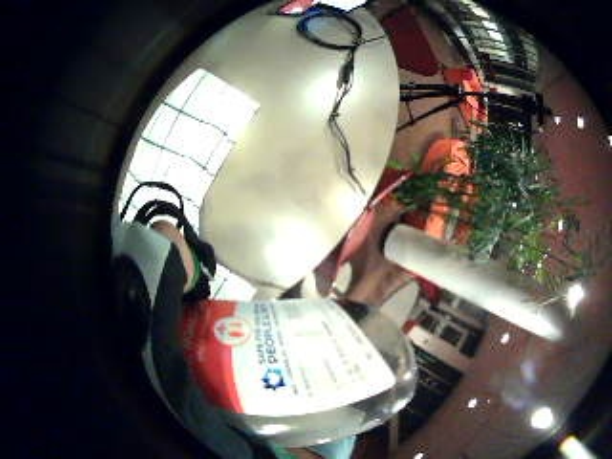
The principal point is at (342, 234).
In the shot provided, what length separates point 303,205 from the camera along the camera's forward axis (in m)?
0.28

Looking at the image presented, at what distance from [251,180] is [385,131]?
35.1 cm

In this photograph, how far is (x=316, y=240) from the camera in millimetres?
324

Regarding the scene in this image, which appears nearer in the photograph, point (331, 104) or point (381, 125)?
point (331, 104)

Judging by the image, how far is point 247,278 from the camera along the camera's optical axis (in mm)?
254

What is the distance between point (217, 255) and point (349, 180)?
31.5cm

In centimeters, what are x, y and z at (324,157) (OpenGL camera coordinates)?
(-3.6, 15.4, -26.8)

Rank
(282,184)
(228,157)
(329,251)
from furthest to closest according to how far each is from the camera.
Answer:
(329,251), (282,184), (228,157)

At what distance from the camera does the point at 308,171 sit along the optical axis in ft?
0.85

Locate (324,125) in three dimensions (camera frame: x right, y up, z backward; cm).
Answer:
(-3.5, 21.5, -23.9)

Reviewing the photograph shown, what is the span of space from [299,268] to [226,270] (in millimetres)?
156

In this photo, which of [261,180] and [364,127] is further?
[364,127]

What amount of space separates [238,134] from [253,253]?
209mm

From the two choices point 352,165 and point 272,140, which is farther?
point 352,165

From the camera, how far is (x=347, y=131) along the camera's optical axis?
0.896ft

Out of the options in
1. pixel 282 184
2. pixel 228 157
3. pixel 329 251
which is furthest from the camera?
pixel 329 251

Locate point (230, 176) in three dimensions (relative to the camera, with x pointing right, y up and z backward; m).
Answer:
(-0.175, 0.091, -0.180)

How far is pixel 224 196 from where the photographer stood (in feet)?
0.61

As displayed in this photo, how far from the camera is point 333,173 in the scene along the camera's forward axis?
0.29 metres

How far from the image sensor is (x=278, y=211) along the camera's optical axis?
0.25m

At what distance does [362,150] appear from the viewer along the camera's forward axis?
31.3 centimetres

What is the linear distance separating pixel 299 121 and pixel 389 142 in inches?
10.03
